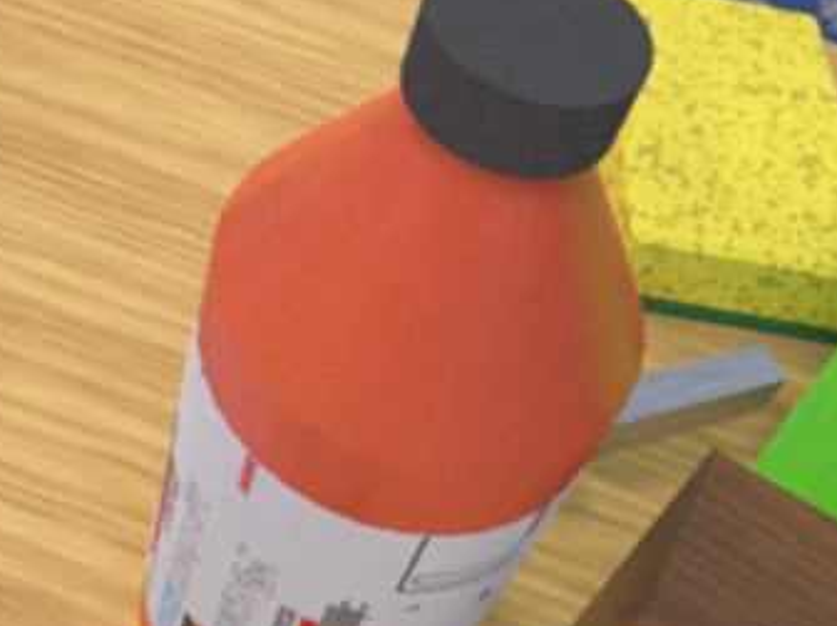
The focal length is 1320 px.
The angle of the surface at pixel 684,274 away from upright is 0 deg.
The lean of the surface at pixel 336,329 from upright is 32 deg.
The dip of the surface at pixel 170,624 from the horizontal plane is 90 deg.
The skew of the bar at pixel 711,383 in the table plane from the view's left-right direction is 25 deg.
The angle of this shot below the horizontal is 50 deg.
